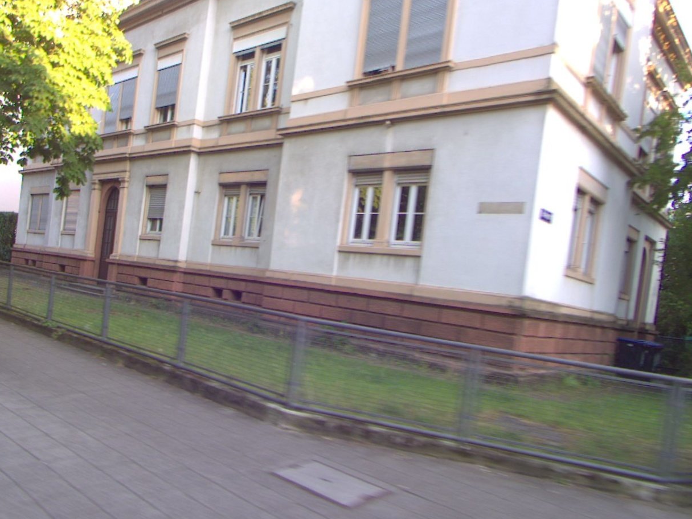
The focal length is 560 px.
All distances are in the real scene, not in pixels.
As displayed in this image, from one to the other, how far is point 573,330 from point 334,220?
527cm

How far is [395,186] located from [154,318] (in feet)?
19.5

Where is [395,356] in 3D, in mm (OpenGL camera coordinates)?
(939, -1806, -10998)

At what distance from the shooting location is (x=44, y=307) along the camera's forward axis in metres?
11.3

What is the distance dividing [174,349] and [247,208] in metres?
7.72

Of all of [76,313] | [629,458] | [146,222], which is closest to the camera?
[629,458]

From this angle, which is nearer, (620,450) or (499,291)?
(620,450)

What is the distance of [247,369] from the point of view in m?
7.46

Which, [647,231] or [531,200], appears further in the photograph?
[647,231]

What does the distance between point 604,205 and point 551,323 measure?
3.79 m

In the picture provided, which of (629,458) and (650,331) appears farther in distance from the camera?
(650,331)

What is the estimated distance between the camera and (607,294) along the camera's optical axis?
539 inches

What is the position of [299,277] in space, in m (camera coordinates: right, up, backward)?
(-1.08, -0.39, -12.90)

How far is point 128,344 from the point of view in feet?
26.9

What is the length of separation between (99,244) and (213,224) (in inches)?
255

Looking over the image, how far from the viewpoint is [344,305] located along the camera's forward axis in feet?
39.3

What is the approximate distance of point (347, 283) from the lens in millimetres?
12093

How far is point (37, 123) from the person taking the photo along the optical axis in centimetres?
979

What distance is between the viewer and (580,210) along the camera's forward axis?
40.1 ft

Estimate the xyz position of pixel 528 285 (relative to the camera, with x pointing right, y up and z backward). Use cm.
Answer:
(305, -43, -1000)

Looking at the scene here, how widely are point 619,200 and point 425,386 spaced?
26.5 ft

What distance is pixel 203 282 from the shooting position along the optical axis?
15.9 metres

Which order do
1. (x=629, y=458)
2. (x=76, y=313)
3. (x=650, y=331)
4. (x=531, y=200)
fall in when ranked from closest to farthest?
(x=629, y=458), (x=531, y=200), (x=76, y=313), (x=650, y=331)
